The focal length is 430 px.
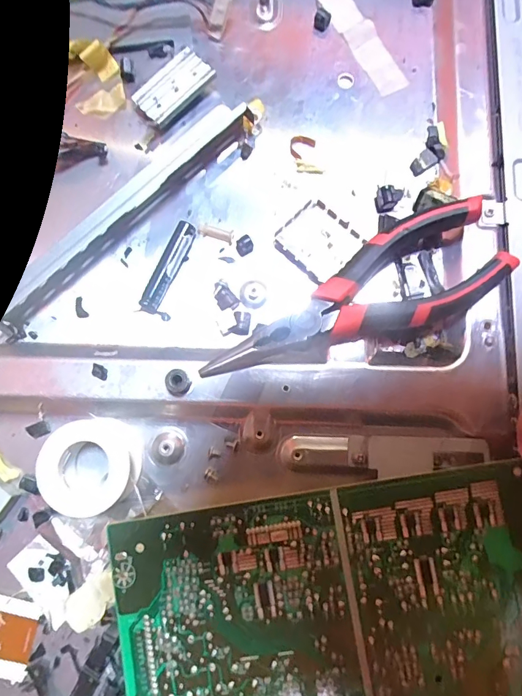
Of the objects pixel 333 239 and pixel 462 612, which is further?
pixel 333 239

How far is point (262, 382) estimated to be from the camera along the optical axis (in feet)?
0.722

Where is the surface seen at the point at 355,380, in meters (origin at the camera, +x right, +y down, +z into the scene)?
(0.048, 0.017, 0.220)

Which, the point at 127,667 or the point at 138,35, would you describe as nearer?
the point at 127,667

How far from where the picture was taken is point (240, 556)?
187 millimetres

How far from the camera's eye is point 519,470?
0.186 metres

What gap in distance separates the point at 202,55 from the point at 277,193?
0.102 meters

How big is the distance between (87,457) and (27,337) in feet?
0.251

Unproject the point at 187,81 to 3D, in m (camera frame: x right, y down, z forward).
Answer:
(-0.042, -0.153, 0.247)

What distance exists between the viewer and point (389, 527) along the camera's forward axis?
18.6 centimetres

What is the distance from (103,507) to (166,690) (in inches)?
3.14

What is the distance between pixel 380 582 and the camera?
18.4 centimetres

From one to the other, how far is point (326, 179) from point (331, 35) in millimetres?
90

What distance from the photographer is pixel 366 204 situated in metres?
0.244

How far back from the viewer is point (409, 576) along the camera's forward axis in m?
0.184

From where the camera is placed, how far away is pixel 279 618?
0.603ft

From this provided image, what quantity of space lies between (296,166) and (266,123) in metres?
0.031

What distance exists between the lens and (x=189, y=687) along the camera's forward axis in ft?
0.596

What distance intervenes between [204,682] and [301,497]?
86mm

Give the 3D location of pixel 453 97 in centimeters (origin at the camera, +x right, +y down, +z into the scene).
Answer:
(11.0, -14.3, 24.6)
